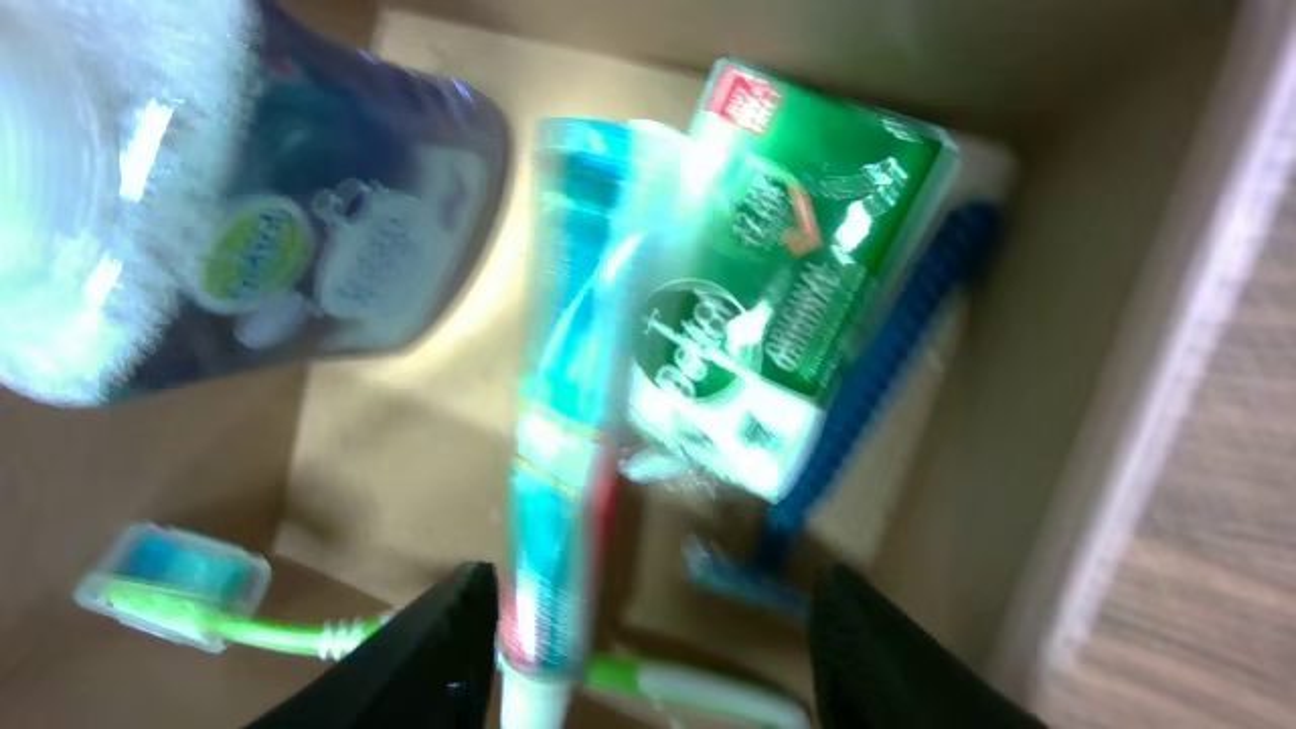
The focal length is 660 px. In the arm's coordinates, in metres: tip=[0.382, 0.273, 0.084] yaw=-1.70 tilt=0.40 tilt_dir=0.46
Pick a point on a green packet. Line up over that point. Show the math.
Green packet: at (817, 175)
Spot straight below the gripper: (704, 483)
Error right in the picture ≈ 0.024 m
Error up in the picture ≈ 0.070 m
Picture right, in the arm's axes = (cos(yaw), sin(yaw)) = (cos(-1.70), sin(-1.70)) = (-0.129, -0.992)
Picture up, in the arm's axes = (-sin(yaw), cos(yaw)) = (0.992, -0.129)
Move = error right * picture right + error up * picture up = 0.024 * (-0.129, -0.992) + 0.070 * (0.992, -0.129) = (0.066, -0.033) m
New position = tip + move = (0.382, 0.273) + (0.066, -0.033) = (0.448, 0.240) m
Length of the move = sqrt(0.066^2 + (-0.033)^2) = 0.074 m
Already lined up (within 0.02 m)? 0.074 >= 0.02, so no
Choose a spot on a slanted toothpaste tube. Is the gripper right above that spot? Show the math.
Slanted toothpaste tube: at (604, 158)
Spot straight below the gripper: (704, 483)
Error right in the picture ≈ -0.013 m
Error up in the picture ≈ 0.068 m
Picture right, in the arm's axes = (cos(yaw), sin(yaw)) = (cos(-1.70), sin(-1.70)) = (-0.129, -0.992)
Picture up, in the arm's axes = (-sin(yaw), cos(yaw)) = (0.992, -0.129)
Move = error right * picture right + error up * picture up = -0.013 * (-0.129, -0.992) + 0.068 * (0.992, -0.129) = (0.069, 0.004) m
New position = tip + move = (0.382, 0.273) + (0.069, 0.004) = (0.451, 0.277) m
Length of the move = sqrt(0.069^2 + 0.004^2) = 0.069 m
Lined up (within 0.02 m)? 0.069 >= 0.02, so no
